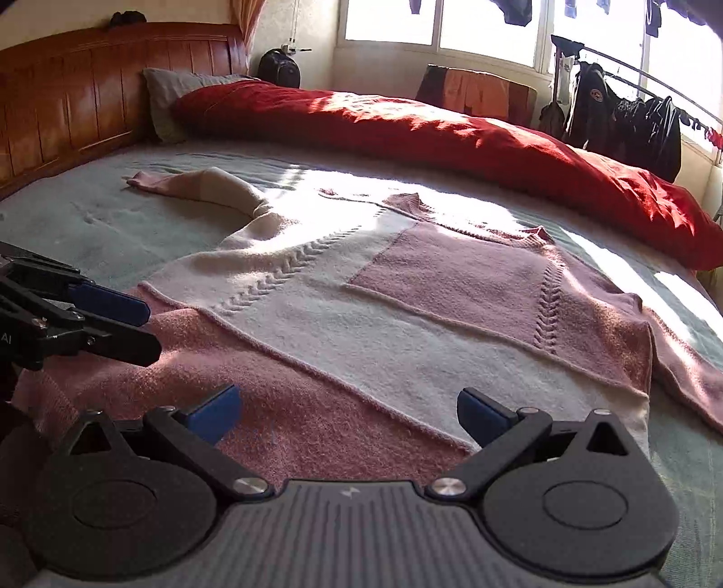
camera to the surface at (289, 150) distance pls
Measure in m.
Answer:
roughly 0.787 m
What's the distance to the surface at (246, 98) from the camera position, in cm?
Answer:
roughly 90.9 cm
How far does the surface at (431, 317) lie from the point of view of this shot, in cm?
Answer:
roughly 25.6 cm
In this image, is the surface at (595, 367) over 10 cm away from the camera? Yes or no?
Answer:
yes
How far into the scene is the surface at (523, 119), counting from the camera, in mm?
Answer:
roughly 1477 mm
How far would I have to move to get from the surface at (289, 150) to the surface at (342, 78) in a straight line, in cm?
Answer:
roughly 207.0 cm
